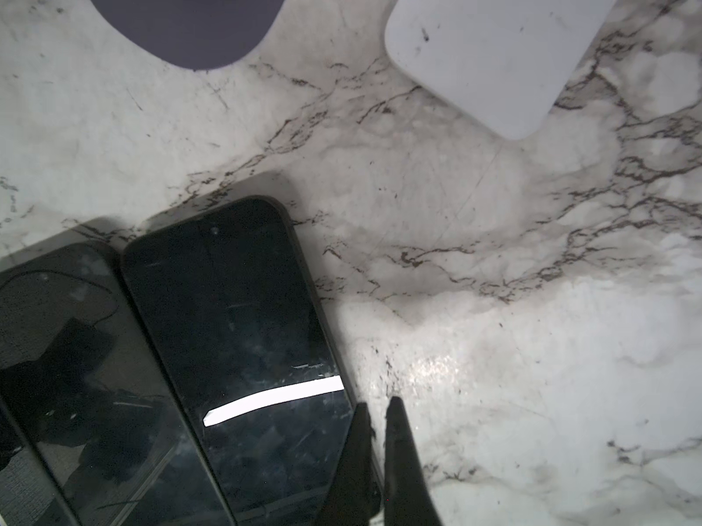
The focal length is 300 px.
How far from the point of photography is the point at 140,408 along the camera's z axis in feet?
0.445

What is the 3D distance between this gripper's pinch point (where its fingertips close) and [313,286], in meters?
0.050

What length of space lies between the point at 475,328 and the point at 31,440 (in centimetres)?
20.4

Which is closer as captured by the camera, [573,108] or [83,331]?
[573,108]

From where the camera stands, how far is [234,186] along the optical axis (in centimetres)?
12.4

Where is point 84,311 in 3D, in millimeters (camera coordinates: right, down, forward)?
(-110, 19, 128)

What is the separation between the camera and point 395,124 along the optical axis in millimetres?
114

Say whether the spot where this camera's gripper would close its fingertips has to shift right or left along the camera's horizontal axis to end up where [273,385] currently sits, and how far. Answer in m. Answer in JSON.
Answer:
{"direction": "left", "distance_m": 0.036}

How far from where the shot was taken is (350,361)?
13.4 cm

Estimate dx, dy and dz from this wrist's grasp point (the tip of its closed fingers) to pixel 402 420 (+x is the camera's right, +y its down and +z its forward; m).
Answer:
(0.010, -0.005, -0.012)

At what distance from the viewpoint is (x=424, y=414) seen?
0.136m

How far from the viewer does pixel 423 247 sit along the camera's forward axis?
122 millimetres

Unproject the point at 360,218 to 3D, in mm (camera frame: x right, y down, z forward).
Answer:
(4, -18, 122)

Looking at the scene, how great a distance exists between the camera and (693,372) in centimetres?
12.4

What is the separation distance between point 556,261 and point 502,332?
0.036m

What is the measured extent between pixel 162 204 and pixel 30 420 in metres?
0.109

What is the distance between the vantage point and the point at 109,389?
0.135m

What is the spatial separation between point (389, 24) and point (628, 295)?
0.141m

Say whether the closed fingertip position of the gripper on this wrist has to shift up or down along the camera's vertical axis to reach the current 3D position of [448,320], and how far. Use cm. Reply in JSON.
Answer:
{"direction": "up", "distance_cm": 2.4}

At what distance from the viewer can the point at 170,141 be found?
0.122 metres

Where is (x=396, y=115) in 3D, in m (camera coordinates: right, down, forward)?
(0.018, -0.055, 0.114)

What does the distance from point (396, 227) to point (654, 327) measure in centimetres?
11.9

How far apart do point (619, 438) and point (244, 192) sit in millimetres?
197
